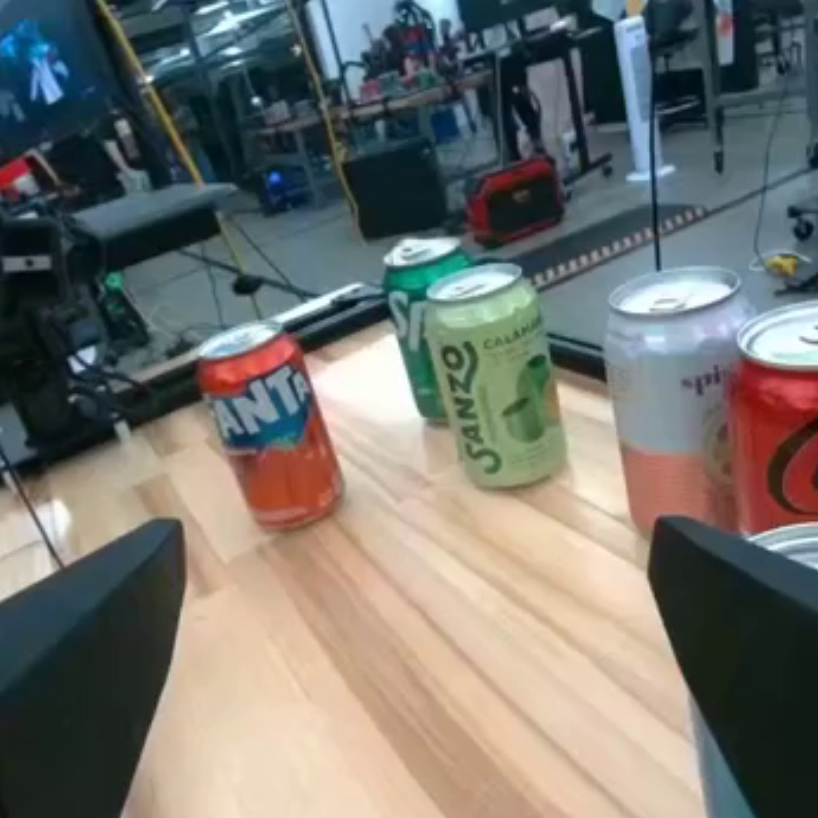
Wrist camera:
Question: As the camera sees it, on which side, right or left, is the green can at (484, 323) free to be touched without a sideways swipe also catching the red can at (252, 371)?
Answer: Right.

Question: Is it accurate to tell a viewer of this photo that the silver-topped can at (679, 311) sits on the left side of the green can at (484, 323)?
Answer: No.

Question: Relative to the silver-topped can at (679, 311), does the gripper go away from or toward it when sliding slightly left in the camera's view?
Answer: Away from.

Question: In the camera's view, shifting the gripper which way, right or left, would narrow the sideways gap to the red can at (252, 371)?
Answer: Left.

